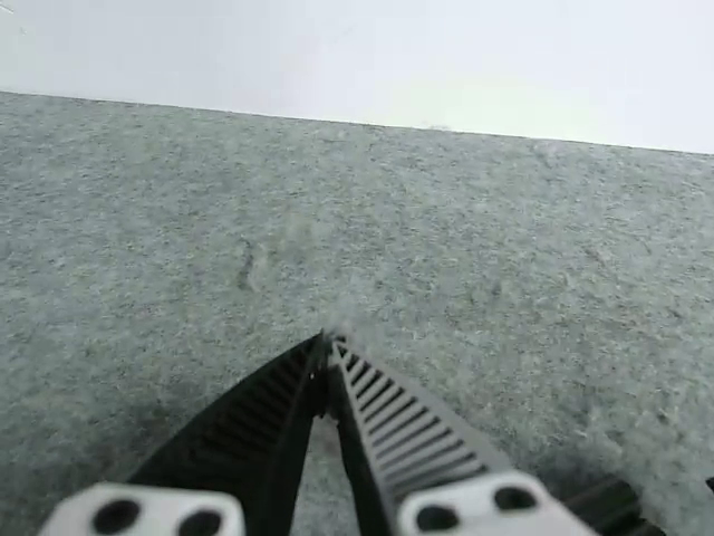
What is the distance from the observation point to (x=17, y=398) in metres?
0.221

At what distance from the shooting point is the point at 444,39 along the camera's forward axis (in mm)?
395

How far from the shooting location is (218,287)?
279mm

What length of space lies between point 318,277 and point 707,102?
1.170 feet

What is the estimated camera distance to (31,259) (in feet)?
0.944

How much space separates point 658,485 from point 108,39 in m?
0.478

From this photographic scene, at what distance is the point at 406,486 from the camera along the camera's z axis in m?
0.081

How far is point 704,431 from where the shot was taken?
0.733ft

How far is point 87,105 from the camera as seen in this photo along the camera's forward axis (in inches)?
17.19

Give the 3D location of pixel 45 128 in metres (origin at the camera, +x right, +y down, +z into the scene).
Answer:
(-0.249, -0.112, 0.403)

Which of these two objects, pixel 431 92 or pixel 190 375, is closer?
pixel 190 375

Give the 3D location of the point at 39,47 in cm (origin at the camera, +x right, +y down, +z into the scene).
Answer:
(-26.8, -18.7, 42.3)

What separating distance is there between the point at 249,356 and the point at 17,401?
0.100 m

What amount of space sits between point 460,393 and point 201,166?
0.252 meters

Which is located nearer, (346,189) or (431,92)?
(346,189)

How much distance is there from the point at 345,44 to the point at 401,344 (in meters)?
0.265

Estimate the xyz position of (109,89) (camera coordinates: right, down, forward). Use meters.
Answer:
(-0.216, -0.157, 0.442)

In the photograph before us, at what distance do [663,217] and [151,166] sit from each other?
369 millimetres

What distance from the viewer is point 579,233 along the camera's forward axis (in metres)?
0.335

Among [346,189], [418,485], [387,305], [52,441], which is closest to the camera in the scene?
[418,485]

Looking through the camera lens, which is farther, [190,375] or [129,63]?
[129,63]

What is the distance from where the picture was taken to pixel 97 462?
0.661 ft

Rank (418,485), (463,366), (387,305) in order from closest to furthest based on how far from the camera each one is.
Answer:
(418,485) < (463,366) < (387,305)
